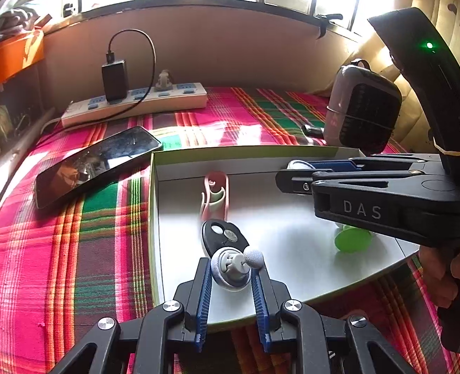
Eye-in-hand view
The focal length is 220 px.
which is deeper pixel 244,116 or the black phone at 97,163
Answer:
pixel 244,116
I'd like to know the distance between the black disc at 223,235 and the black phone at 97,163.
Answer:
approximately 16.6 cm
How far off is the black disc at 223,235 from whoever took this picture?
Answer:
approximately 14.6 cm
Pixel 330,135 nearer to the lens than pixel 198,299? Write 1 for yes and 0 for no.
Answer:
0
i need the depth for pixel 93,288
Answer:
approximately 12.4 cm
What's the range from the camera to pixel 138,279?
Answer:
approximately 13.6 cm
